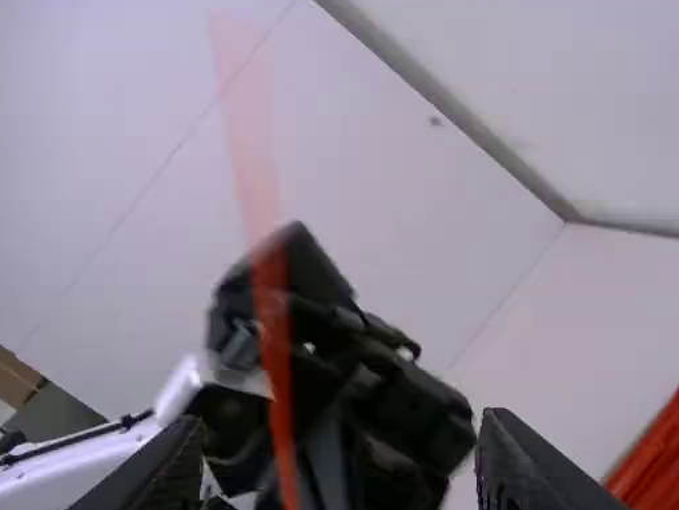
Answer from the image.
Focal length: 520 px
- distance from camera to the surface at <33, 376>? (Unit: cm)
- 275.8 centimetres
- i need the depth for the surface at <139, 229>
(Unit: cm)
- 85.8 centimetres
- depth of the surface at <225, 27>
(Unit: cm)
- 82.8 centimetres
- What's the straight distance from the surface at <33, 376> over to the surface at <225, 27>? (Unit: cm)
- 261.0 centimetres
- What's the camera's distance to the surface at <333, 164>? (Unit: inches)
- 34.5 inches
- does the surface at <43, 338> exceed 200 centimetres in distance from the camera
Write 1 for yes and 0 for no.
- 0
